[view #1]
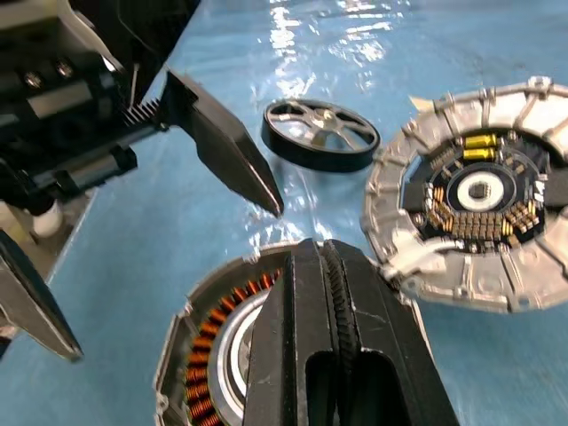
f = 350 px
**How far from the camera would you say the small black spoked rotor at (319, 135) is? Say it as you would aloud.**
twenty-four centimetres

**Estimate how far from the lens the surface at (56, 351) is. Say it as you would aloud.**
nine centimetres

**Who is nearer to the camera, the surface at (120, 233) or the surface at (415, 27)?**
the surface at (120, 233)

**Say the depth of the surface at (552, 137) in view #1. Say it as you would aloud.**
twelve centimetres

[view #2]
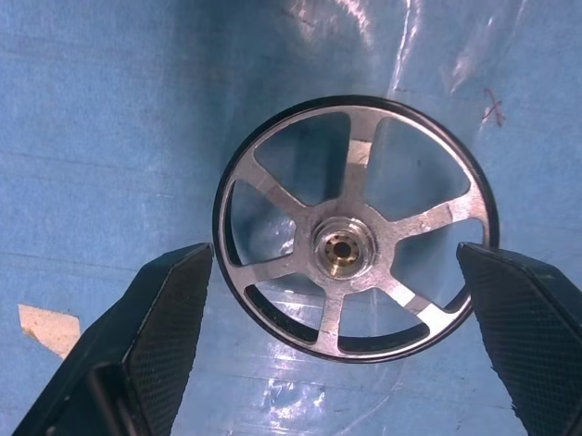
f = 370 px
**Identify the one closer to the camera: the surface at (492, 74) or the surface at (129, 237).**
the surface at (492, 74)

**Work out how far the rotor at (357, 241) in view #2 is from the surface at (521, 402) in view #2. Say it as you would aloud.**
five centimetres

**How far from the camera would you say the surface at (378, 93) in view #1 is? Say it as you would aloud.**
thirty-four centimetres

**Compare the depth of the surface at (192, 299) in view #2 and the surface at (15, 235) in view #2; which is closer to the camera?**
the surface at (192, 299) in view #2

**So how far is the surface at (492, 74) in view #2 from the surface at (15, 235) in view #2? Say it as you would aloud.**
nineteen centimetres

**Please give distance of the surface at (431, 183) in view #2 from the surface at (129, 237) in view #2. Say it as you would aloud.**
twelve centimetres

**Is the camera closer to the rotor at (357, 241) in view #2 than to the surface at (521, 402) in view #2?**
nope

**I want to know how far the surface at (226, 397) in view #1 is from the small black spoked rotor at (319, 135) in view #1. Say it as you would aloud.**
seventeen centimetres

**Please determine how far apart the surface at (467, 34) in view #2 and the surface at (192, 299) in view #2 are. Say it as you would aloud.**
eleven centimetres

